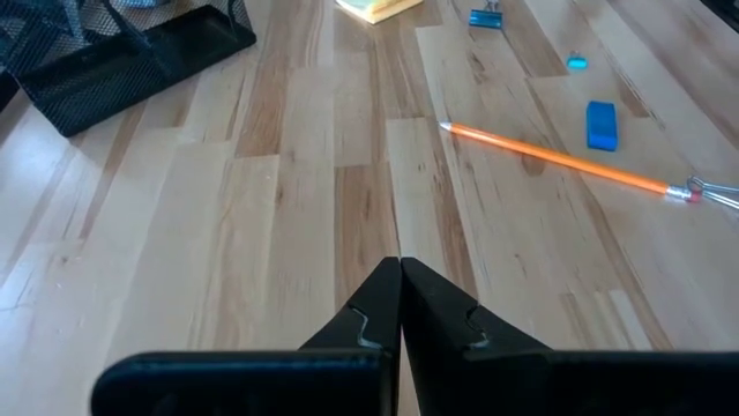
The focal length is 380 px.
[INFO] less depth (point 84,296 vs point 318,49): Point 84,296
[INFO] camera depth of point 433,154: 12 inches
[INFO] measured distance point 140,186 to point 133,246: 2 inches
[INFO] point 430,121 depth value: 13 inches
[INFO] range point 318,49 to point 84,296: 12 inches
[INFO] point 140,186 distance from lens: 12 inches
